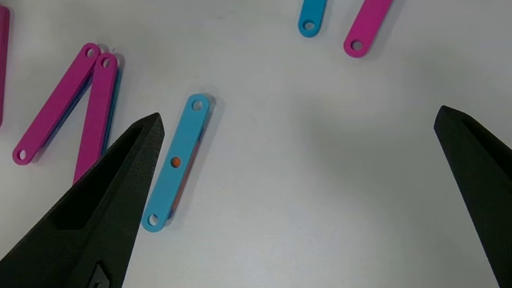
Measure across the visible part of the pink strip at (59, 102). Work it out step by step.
Physical size ≈ 13.0 cm
Edge pixels: (18, 164), (97, 46)
Size in the image = √((97 − 18)² + (164 − 46)²) = 142 px
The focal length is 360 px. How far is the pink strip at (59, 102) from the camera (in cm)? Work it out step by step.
Depth = focal length × physical size ÷ size in the image = 360 × 13.0 ÷ 142 = 33.0 cm
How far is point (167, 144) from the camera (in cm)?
30.8
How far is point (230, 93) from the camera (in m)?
0.305
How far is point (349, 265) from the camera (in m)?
0.268
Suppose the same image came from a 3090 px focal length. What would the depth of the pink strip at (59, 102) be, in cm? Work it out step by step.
Depth = focal length × physical size ÷ size in the image = 3090 × 13.0 ÷ 142 = 282.9 cm
